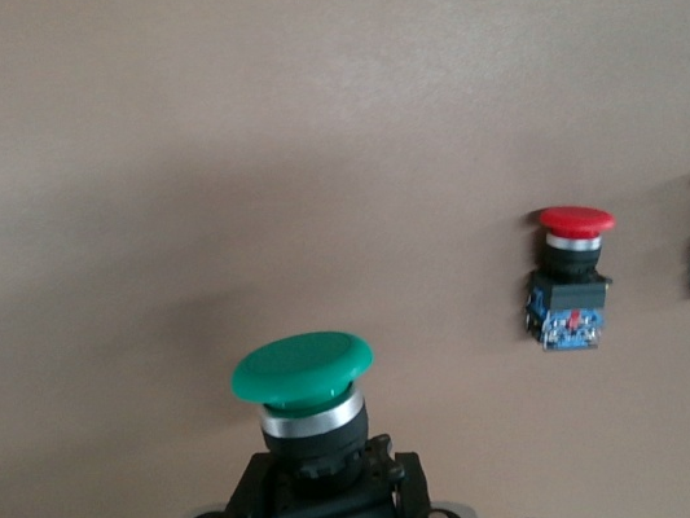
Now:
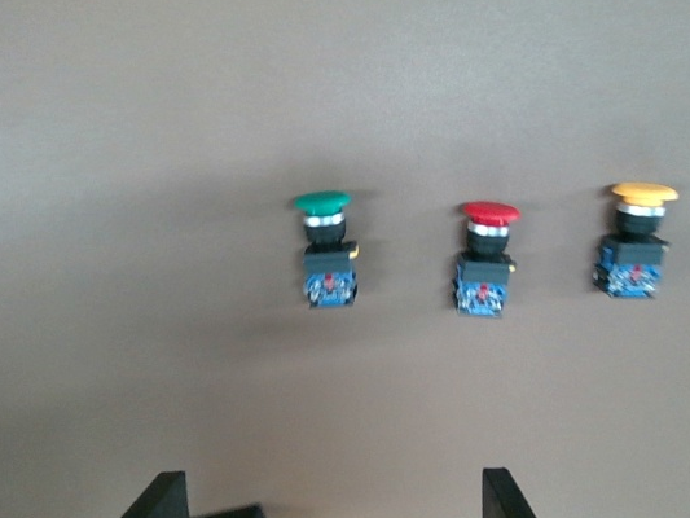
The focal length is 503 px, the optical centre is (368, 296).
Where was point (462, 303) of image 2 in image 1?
[550, 337]
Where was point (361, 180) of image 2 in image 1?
[405, 196]
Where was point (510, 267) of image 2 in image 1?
[606, 286]
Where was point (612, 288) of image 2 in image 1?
out of view
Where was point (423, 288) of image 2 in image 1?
[491, 320]
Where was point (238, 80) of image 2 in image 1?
[234, 84]
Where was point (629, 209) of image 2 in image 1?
out of view
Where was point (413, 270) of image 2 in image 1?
[477, 299]
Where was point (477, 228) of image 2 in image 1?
[560, 242]
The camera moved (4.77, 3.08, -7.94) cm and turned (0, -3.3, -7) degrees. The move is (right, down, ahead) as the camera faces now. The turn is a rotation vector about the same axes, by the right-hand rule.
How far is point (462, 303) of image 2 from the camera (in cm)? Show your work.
Same point in image 1: (550, 337)
Lens distortion: small
Without the rotation = (550, 337) rotated by (0, 3.3, 7) degrees = (577, 362)
Shift in x = 577 - 462 = 115 px
Pixels from centre = 577 - 368 = 209 px
Depth = (focal length × move right - pixels from centre × move ahead) / shift = (503 × 4.77 - 209 × (-7.94)) / 115 = (2399.31 - (-1659.46)) / 115 = 4058.77 / 115 = 35.3 cm
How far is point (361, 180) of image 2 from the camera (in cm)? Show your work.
Same point in image 1: (405, 196)
Lens distortion: small
Without the rotation = (405, 196) rotated by (0, 3.3, 7) degrees = (446, 202)
Shift in x = 446 - 361 = 85 px
Pixels from centre = 446 - 368 = 78 px
Depth = (focal length × move right - pixels from centre × move ahead) / shift = (503 × 4.77 - 78 × (-7.94)) / 85 = (2399.31 - (-619.32)) / 85 = 3018.63 / 85 = 35.5 cm
